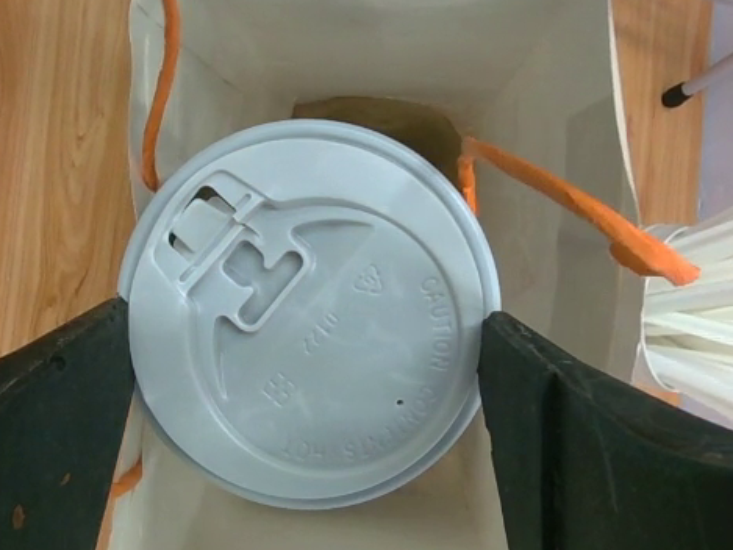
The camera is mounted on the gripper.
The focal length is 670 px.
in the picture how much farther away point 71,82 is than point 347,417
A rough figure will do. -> 194 millimeters
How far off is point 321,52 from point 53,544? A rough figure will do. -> 175 millimeters
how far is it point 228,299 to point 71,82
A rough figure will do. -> 259 millimeters
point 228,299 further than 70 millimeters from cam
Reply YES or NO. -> YES
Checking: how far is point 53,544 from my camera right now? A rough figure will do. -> 106 millimeters
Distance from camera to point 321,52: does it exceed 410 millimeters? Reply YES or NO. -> NO
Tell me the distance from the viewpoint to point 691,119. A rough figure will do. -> 702 millimeters
